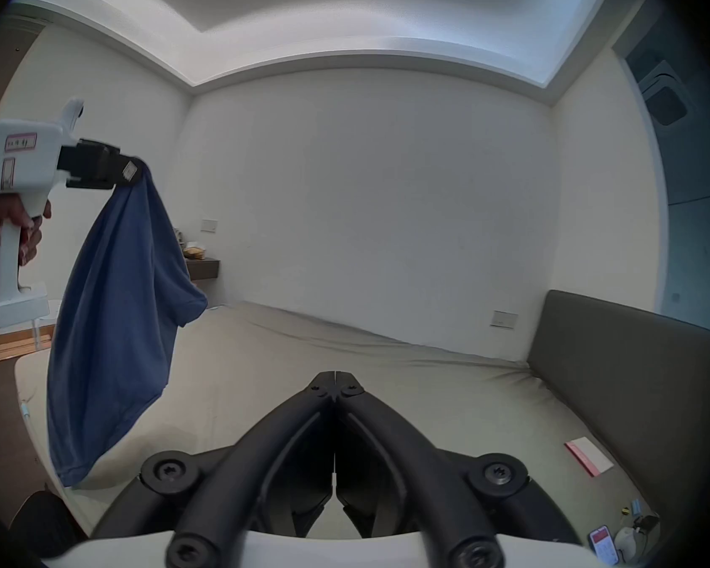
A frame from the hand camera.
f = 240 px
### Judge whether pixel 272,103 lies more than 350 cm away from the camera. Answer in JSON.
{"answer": false}

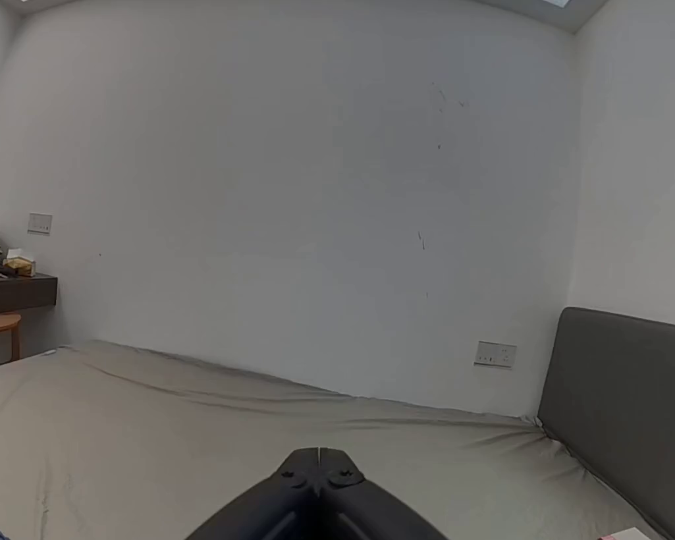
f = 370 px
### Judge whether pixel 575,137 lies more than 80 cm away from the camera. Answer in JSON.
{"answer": true}

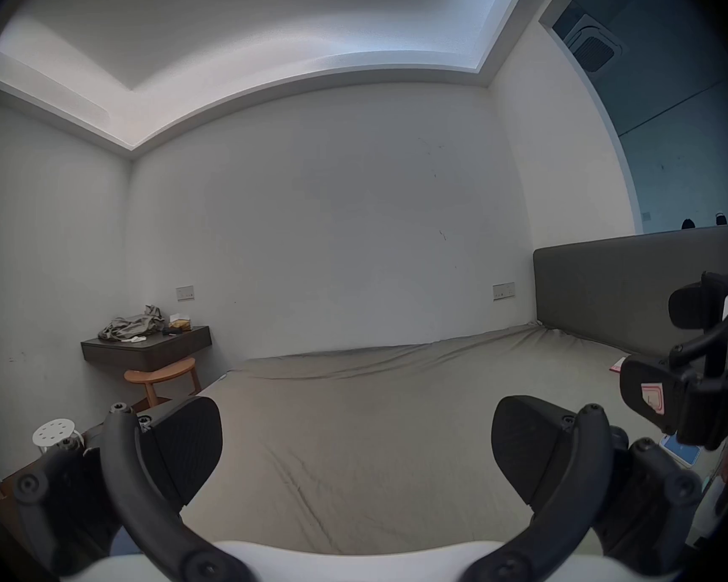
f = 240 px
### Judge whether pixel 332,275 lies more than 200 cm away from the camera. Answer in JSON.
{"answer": false}

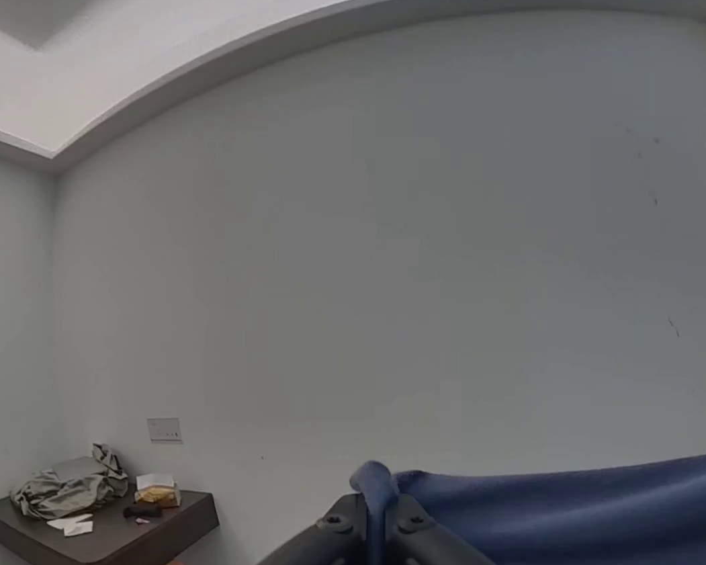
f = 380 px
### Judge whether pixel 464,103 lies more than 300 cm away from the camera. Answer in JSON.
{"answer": false}

